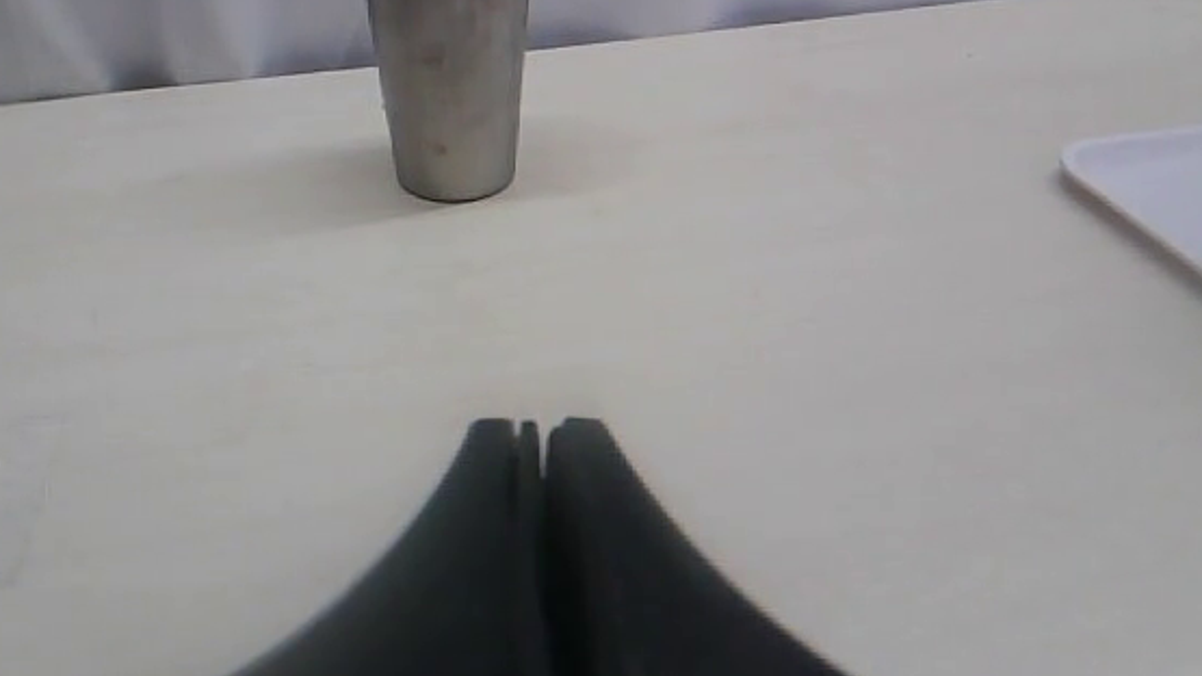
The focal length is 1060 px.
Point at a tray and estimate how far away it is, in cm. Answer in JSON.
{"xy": [1172, 200], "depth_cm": 52.3}
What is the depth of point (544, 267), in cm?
47.8
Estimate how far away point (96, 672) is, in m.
0.30
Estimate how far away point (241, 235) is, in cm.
50.3
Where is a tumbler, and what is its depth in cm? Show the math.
Location: (442, 35)
Opposite edges: (371, 34), (527, 34)
Apparent size = 527 - 371 = 156 px
Physical size ≈ 7.2 cm
Depth = focal length × physical size / apparent size = 1060 × 7.2 / 156 = 48.9 cm
